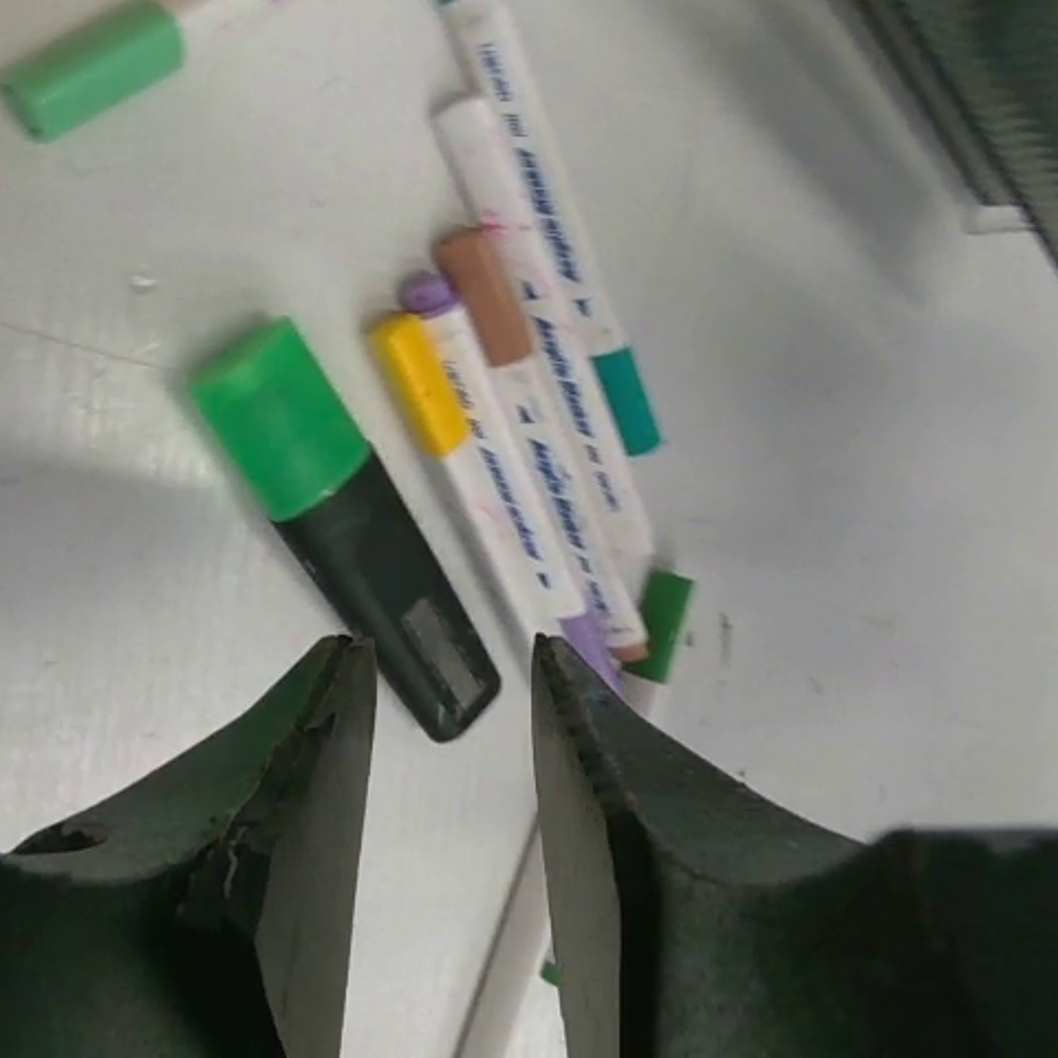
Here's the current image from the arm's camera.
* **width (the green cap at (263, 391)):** 2.4 centimetres
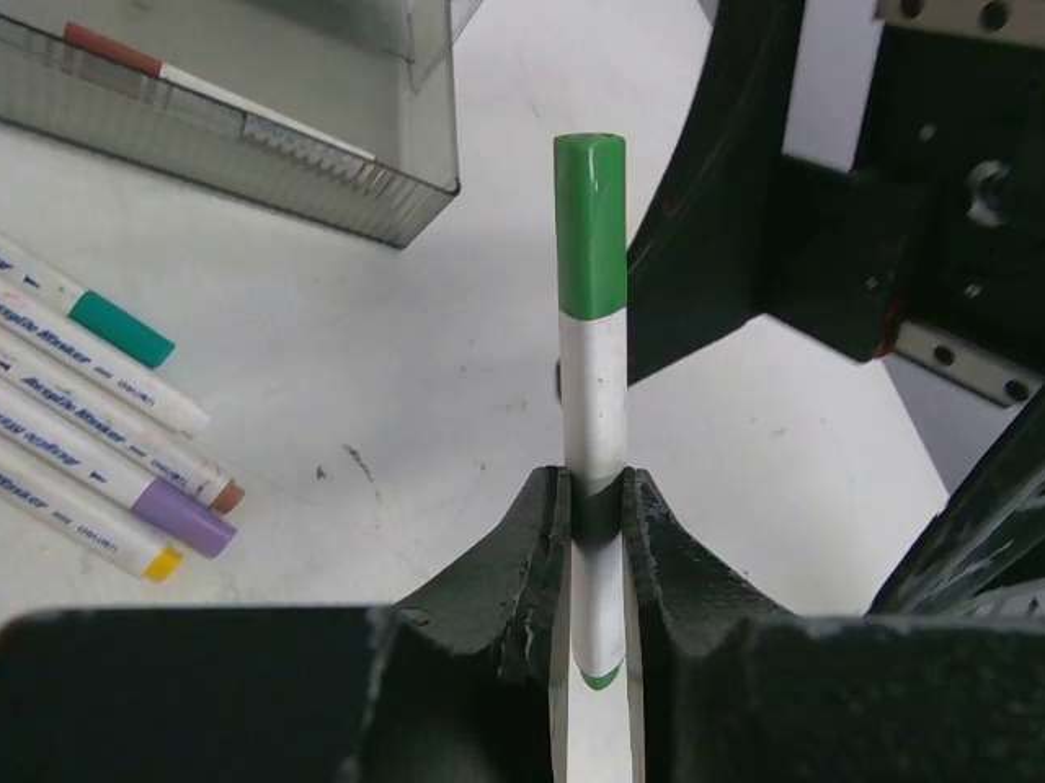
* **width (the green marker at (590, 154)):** 1.2 centimetres
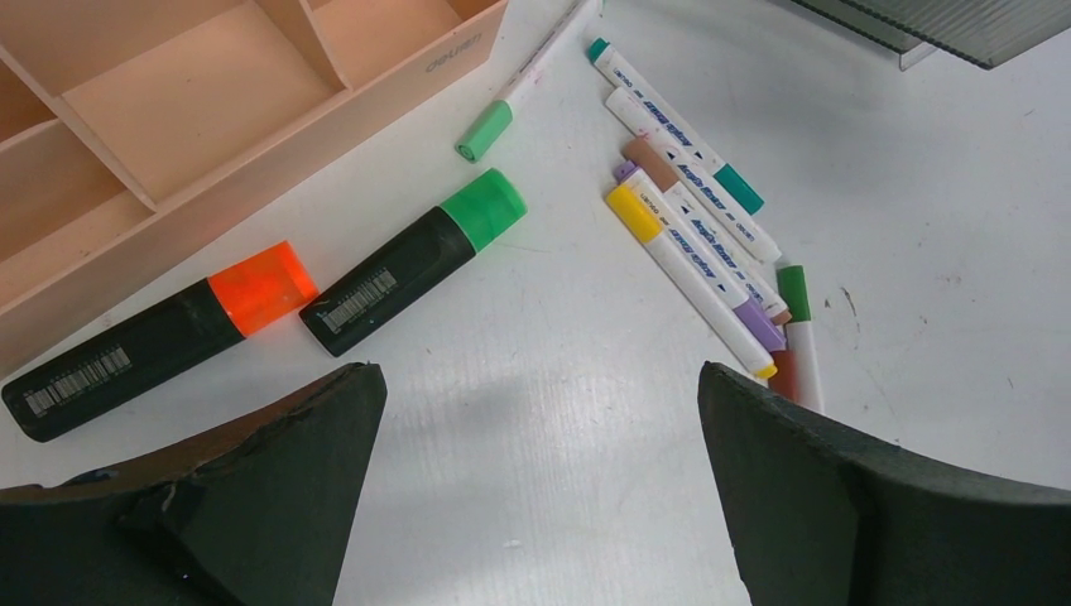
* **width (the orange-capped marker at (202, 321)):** 2.6 centimetres
